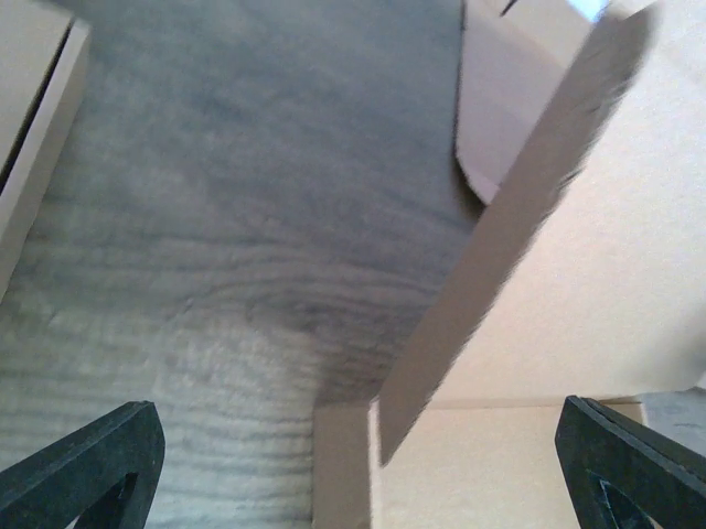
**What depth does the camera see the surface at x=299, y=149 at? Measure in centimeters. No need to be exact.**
I'd estimate 31 cm.

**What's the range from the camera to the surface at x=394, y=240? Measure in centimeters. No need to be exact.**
Approximately 33 cm.

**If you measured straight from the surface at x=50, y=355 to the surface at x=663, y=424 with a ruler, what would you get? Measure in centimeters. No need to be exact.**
My estimate is 56 cm.

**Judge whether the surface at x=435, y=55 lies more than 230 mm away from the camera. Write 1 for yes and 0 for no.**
1

